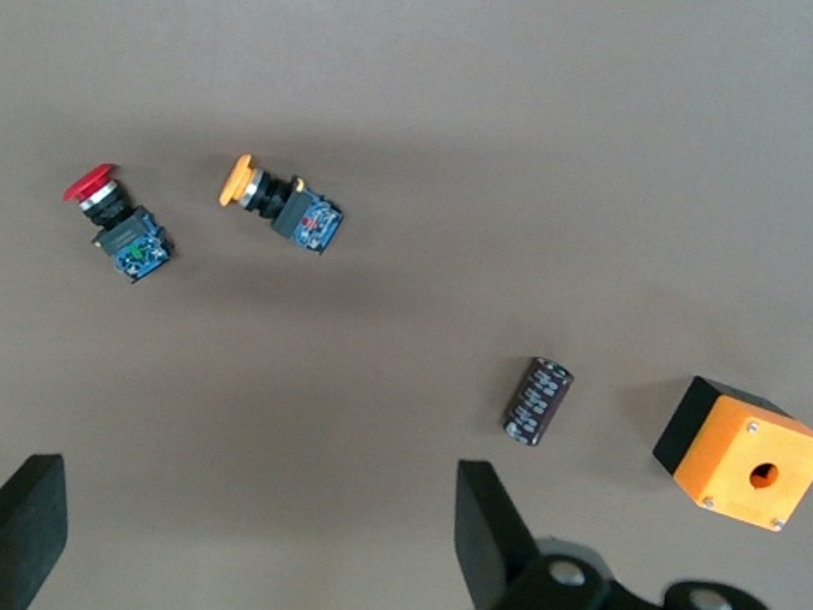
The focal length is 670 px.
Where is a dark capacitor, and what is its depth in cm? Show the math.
Location: (539, 400)
Edge pixels: (516, 439), (555, 362)
Span in pixels = sqrt((555 - 516)^2 + (439 - 362)^2) = 86 px
True span ≈ 6.5 cm
Distance from the camera = focal length * true span / span in pixels = 670 * 6.5 / 86 = 50.6 cm
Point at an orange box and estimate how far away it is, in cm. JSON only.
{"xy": [741, 450], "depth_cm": 46.6}
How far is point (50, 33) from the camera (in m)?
0.437
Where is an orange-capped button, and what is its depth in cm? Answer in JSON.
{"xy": [283, 205], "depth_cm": 44.9}
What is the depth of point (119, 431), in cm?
51.4
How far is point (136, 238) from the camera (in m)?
0.449
